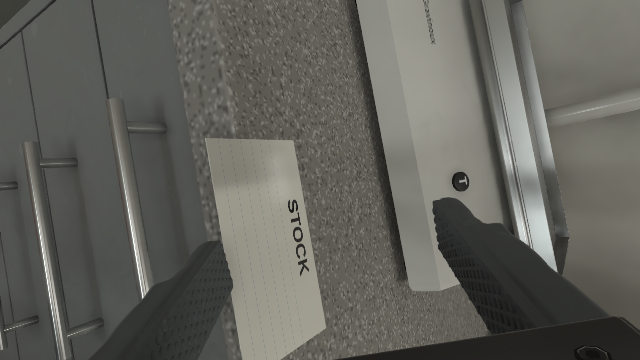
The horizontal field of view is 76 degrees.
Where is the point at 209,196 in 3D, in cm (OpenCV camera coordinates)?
(-6.7, 1.0, 24.7)

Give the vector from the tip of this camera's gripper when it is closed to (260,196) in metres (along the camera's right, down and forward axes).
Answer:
(-0.039, -0.020, 0.056)

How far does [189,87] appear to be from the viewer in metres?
0.249

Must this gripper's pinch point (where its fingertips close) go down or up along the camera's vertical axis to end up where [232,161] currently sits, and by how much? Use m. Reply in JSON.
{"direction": "up", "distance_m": 0.039}

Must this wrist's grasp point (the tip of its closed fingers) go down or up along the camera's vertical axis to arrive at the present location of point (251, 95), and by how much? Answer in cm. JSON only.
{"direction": "up", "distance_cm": 8.1}

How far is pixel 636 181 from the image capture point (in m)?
0.629

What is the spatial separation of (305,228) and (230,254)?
69 mm

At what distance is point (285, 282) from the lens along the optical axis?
24.5 cm

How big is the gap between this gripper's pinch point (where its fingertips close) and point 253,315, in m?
0.069

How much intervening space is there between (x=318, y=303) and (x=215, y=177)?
113 millimetres

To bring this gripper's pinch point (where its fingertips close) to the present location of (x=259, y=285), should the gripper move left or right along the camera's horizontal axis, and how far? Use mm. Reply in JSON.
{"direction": "left", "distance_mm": 38}

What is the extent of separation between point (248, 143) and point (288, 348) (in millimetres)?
122

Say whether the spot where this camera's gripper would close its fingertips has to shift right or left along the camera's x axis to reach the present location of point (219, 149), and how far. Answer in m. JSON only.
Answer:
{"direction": "left", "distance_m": 0.058}

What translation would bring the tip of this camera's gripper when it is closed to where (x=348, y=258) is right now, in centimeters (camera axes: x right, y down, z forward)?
(1.7, 3.0, 12.6)

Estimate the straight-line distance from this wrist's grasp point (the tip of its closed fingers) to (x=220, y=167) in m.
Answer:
0.075

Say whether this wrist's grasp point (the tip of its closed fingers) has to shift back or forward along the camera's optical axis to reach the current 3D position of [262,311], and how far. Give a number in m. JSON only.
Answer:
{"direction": "forward", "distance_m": 0.042}

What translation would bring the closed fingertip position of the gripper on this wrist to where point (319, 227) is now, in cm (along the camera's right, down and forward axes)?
(-0.5, 0.4, 10.1)

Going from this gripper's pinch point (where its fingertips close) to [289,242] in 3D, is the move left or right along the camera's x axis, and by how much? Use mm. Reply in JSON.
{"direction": "left", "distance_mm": 23}

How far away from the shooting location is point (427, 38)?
37.3 centimetres

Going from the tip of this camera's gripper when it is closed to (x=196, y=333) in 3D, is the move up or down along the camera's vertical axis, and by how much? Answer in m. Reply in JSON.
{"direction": "down", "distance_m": 0.024}
